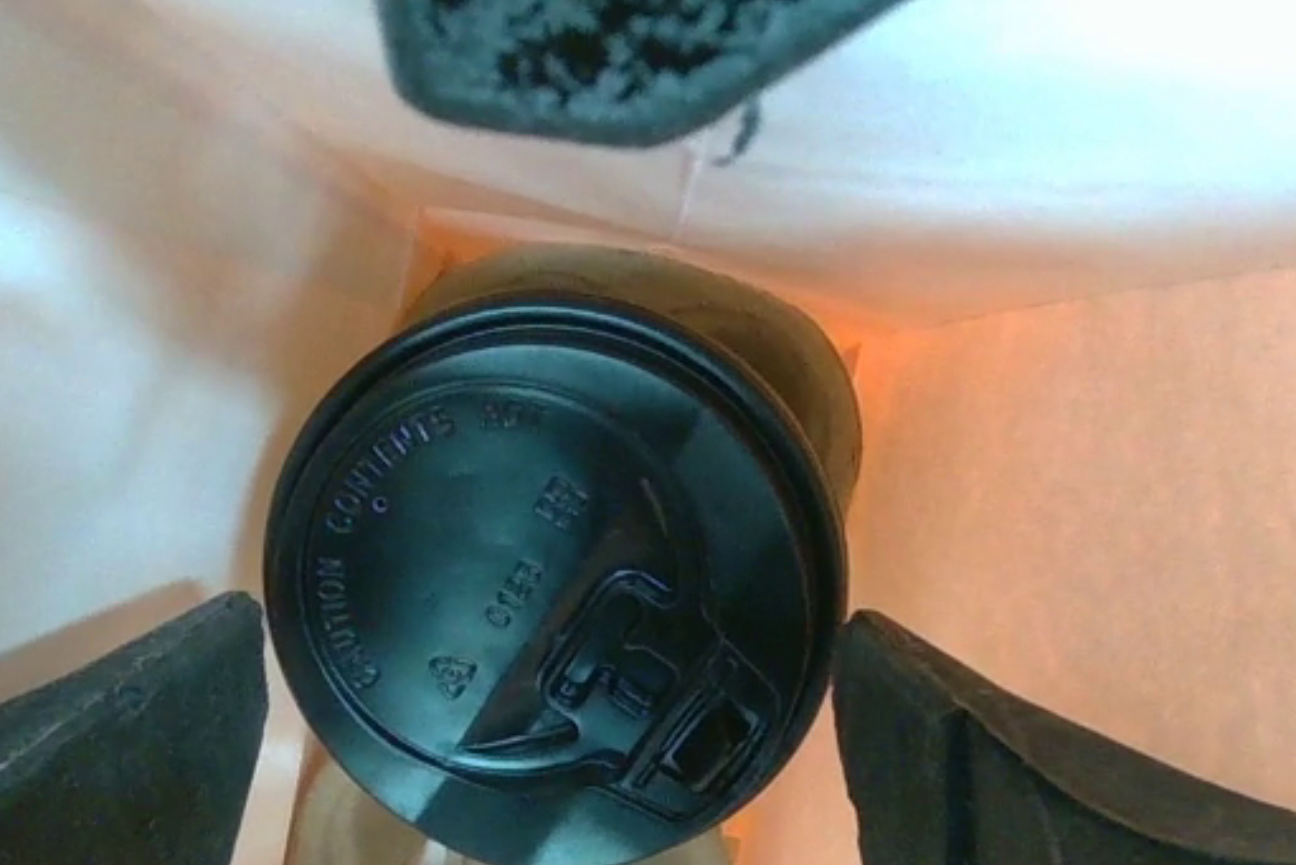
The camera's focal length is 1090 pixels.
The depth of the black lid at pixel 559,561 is 135 mm.
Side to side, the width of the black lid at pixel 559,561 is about 72 mm.
